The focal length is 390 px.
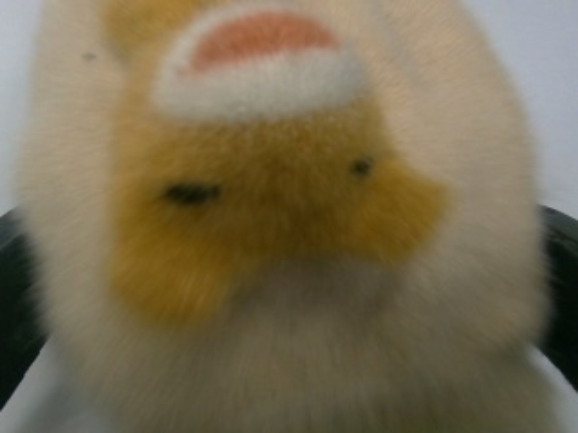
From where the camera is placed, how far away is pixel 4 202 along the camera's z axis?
0.101 meters

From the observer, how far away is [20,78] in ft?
0.366

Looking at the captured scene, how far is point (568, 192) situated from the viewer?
4.70 inches

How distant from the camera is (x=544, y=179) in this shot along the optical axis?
4.69 inches

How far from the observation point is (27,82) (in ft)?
0.363

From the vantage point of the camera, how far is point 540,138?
4.84 inches

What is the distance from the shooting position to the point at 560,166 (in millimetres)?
121

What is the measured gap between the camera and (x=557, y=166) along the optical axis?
121mm

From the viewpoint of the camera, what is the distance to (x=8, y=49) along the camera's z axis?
114mm
